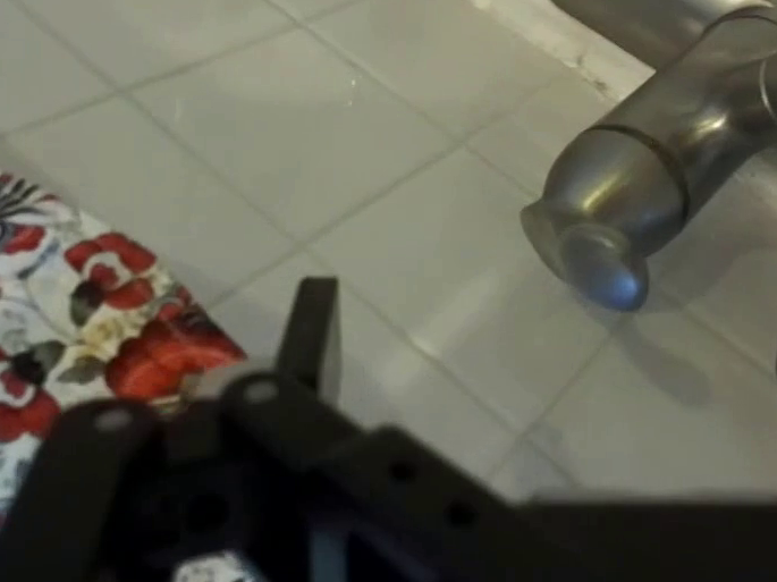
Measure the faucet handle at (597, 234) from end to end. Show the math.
Actual size ≈ 5.6 cm
Opposite edges: (566, 282), (655, 149)
Apparent size = √((655 - 566)² + (282 - 149)²) = 160 px
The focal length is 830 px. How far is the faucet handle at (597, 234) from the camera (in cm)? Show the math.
Distance = focal length × actual size / apparent size = 830 × 5.6 / 160 = 29.1 cm
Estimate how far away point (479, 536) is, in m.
0.081
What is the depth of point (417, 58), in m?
0.444
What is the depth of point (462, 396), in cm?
29.9
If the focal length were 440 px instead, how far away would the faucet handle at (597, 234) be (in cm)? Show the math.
Distance = focal length × actual size / apparent size = 440 × 5.6 / 160 = 15.4 cm
